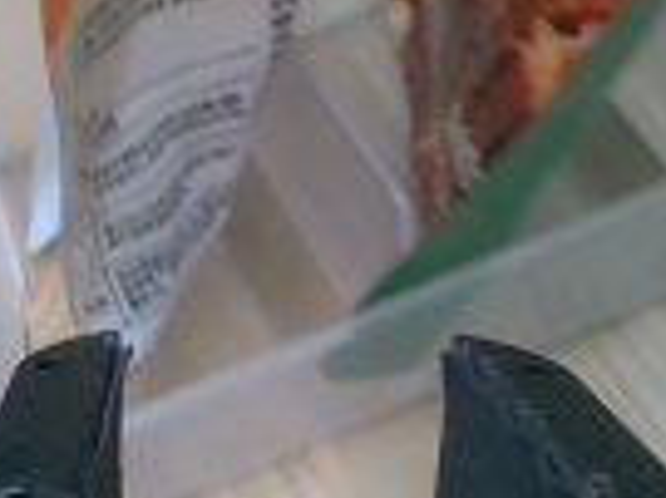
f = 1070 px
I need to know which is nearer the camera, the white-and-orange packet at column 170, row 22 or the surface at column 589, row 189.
The white-and-orange packet at column 170, row 22, I think.
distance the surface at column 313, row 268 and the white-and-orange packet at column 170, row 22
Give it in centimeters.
The distance is about 9 cm.
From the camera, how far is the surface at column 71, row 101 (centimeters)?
The camera is 18 cm from the surface at column 71, row 101.
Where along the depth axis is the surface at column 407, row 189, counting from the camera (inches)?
It's about 11 in away.
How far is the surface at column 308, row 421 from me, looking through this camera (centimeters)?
Looks like 22 cm.
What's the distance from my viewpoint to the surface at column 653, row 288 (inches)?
It's about 9 in away.
